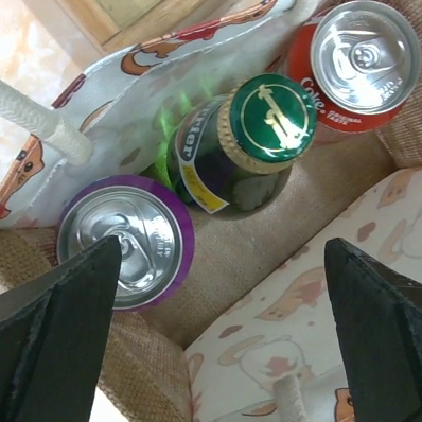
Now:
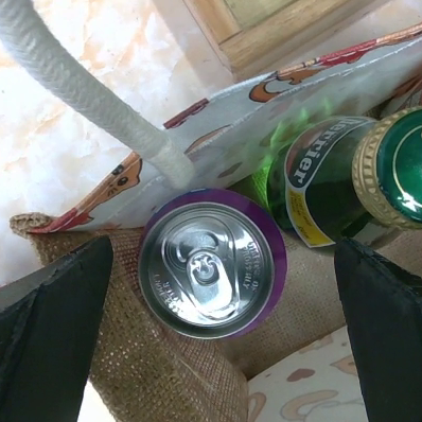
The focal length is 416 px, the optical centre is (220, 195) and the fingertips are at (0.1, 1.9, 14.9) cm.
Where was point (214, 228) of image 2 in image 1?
[123, 209]
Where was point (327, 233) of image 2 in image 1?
[220, 196]
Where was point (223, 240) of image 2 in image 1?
[133, 218]
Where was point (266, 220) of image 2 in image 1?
[170, 195]
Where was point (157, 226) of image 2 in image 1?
[70, 215]
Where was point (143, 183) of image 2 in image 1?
[48, 168]
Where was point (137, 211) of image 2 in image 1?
[50, 203]
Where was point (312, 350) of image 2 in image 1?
[236, 310]
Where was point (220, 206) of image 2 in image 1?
[126, 188]
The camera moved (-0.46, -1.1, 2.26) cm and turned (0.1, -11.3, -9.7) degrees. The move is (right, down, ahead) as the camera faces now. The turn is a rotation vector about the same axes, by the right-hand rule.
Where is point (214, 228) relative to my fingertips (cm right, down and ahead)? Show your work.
Match in image 1: (123, 209)
Lens distortion: small
Without the rotation = (123, 209) rotated by (-0.1, 11.3, 9.7) degrees = (205, 200)
Parallax in y = 200 − 228 = -28 px
Pixels from centre = 200 − 195 = 5 px
Depth = (focal length × move down − pixels from centre × move ahead) ÷ parallax = (416 × (-1.1) − 5 × 2.26) ÷ (-28) = (-457.6 − 11.3) ÷ (-28) = -468.9 ÷ (-28) = 16.7 cm
Right of the camera = (x − centre x) × depth ÷ focal length = (214 − 220) × 16.7 ÷ 416 = -0.2 cm
Down from the camera = (y − centre y) × depth ÷ focal length = (228 − 195) × 16.7 ÷ 416 = 1.3 cm
Offset = (right, down, depth) − fingertips = (-0.2, 1.3, 16.7) − (0.1, 1.9, 14.9) = (-0.3, -0.6, 1.8) cm
Is that point where the fingertips would close? no
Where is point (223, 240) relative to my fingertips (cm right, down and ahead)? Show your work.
Match in image 1: (133, 218)
Lens distortion: small
Without the rotation = (133, 218) rotated by (-0.1, 11.3, 9.7) degrees = (213, 210)
Parallax in y = 210 − 240 = -30 px
Pixels from centre = 210 − 195 = 15 px
Depth = (focal length × move down − pixels from centre × move ahead) ÷ parallax = (416 × (-1.1) − 15 × 2.26) ÷ (-30) = (-457.6 − 33.9) ÷ (-30) = -491.5 ÷ (-30) = 16.4 cm
Right of the camera = (x − centre x) × depth ÷ focal length = (223 − 220) × 16.4 ÷ 416 = 0.1 cm
Down from the camera = (y − centre y) × depth ÷ focal length = (240 − 195) × 16.4 ÷ 416 = 1.8 cm
Offset = (right, down, depth) − fingertips = (0.1, 1.8, 16.4) − (0.1, 1.9, 14.9) = (0.0, -0.1, 1.5) cm
Is that point where the fingertips would close? maybe
